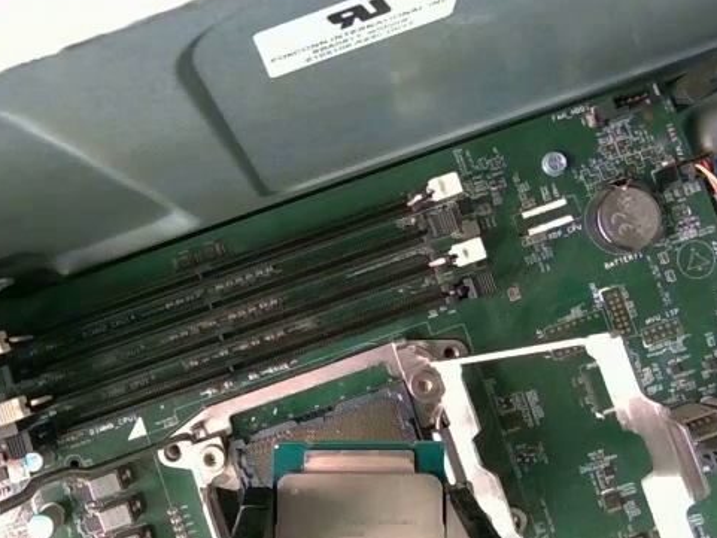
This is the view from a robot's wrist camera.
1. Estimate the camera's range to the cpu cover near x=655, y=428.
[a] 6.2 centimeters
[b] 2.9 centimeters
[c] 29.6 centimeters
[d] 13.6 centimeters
d
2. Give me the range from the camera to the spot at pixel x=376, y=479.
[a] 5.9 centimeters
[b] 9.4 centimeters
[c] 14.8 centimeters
c
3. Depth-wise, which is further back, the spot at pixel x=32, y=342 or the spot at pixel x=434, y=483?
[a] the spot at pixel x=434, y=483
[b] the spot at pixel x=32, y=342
b
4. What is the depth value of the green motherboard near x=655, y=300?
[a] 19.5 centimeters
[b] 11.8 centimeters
a
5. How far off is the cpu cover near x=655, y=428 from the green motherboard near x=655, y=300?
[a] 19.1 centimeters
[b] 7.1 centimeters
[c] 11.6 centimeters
b
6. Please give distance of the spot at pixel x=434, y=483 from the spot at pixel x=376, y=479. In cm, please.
1.5 centimeters
